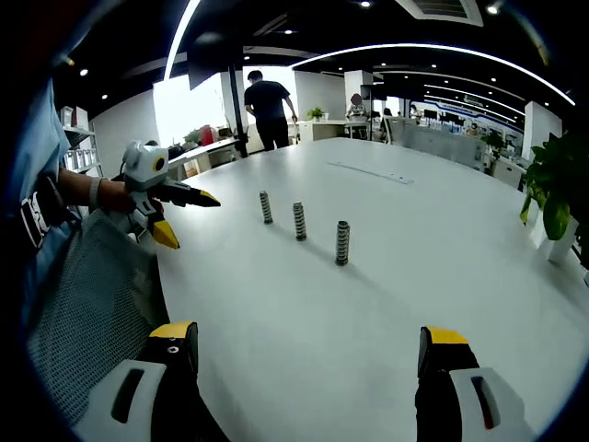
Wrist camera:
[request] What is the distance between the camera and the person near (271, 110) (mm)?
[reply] 1979 mm.
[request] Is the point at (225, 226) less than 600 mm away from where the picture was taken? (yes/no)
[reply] Yes.
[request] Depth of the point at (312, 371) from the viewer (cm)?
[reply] Estimated at 13.8 cm.
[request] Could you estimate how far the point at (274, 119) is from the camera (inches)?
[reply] 80.2 in, roughly.
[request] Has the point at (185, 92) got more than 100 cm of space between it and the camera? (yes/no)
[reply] Yes.
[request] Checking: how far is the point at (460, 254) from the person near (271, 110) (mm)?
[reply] ~2401 mm
